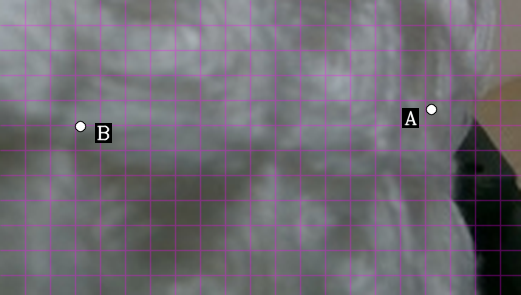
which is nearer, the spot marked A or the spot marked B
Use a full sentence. In the comparison between the spot marked A and the spot marked B, the closer to the camera is the spot marked B.
